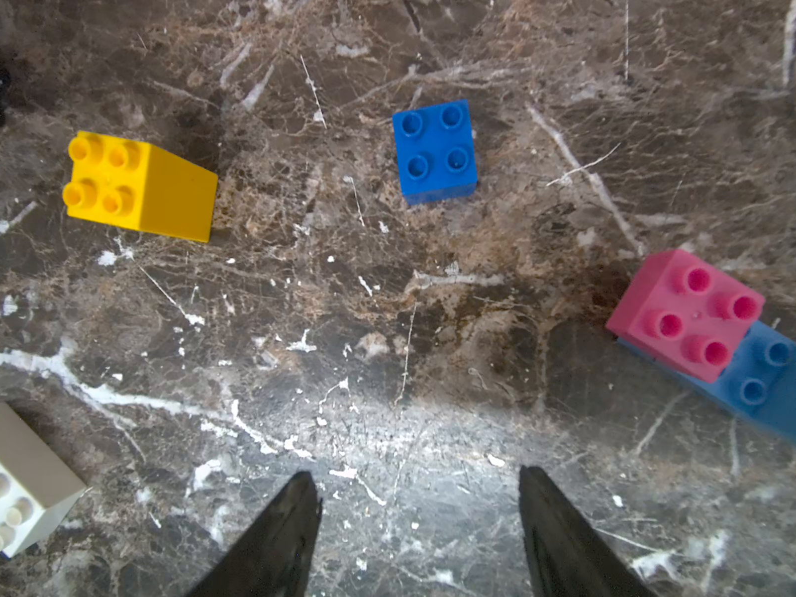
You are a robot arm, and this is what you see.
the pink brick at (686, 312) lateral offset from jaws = right by 89 mm
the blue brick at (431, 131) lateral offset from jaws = right by 4 mm
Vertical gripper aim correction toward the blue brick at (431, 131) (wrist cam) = up
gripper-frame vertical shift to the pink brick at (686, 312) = up by 33 mm
